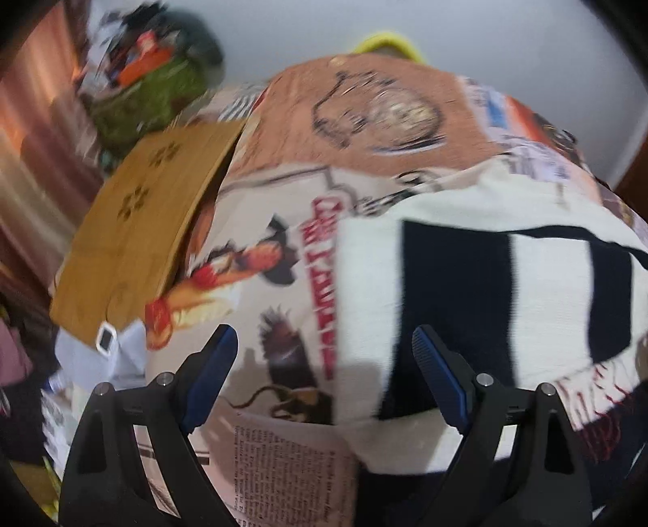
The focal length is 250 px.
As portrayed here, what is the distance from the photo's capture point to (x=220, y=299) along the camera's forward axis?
0.187 m

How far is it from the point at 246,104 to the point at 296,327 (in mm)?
647

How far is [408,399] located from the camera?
5.23 inches

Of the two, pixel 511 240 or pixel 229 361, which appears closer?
pixel 229 361

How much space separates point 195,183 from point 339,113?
27.1 centimetres

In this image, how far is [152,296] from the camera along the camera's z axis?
26.6cm

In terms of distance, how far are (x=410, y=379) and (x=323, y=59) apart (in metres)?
0.601

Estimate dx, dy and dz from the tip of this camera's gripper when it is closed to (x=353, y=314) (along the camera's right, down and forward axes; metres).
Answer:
(0.020, 0.000, 0.032)

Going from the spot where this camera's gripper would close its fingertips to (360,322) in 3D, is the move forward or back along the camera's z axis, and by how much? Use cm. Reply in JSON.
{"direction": "forward", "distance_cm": 2.9}

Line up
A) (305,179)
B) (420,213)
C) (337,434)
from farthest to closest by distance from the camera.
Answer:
(305,179), (420,213), (337,434)

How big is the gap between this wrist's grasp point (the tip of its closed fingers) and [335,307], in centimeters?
4.4

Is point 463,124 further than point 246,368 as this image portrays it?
Yes

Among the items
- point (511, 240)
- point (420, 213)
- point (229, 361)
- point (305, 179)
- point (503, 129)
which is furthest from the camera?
point (503, 129)

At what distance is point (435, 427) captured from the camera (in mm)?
121

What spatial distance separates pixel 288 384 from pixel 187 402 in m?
0.104

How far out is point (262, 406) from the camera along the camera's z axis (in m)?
0.144

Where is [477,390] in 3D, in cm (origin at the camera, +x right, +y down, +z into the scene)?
(5.1, 4.3, 6.4)

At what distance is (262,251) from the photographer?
0.716 ft

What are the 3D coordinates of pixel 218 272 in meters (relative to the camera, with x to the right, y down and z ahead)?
(-0.092, 0.009, 0.201)

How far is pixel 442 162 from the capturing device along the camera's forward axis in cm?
30.4

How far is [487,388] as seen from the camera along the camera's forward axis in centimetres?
6.2

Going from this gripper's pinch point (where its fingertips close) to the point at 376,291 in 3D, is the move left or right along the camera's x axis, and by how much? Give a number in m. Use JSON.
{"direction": "right", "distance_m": 0.036}

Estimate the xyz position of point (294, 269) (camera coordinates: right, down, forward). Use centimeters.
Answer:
(-2.6, 0.7, 21.5)

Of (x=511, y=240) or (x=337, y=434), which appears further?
(x=511, y=240)

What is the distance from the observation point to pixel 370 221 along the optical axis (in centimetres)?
20.1

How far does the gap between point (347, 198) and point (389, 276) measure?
15.4 centimetres
